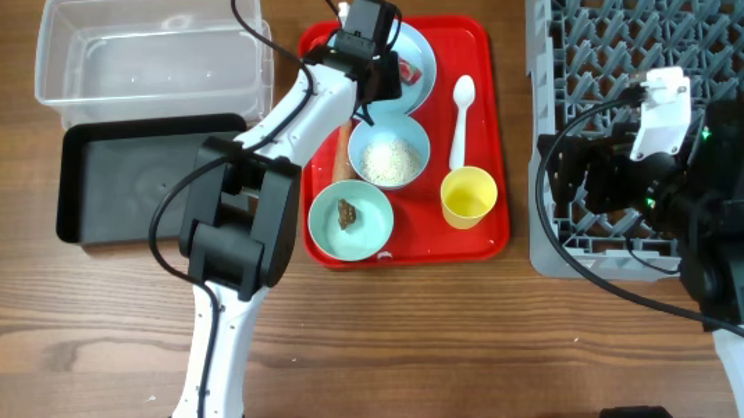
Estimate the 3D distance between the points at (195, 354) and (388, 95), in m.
0.448
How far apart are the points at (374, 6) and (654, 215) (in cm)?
40.2
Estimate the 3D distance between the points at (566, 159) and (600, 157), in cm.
2.9
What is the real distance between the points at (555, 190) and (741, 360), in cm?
22.5
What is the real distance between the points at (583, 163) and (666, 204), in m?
0.081
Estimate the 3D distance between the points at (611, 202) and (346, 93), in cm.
29.3
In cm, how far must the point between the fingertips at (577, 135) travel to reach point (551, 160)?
5.9
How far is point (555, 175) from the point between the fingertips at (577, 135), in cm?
7.5
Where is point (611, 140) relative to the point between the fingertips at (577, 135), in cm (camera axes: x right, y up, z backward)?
0.4, -1.7, 8.9
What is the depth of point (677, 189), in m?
0.538
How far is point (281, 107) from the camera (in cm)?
62.8
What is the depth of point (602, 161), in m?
0.567
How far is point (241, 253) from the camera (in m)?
0.571
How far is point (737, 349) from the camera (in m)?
0.445
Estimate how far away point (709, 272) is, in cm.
45.7
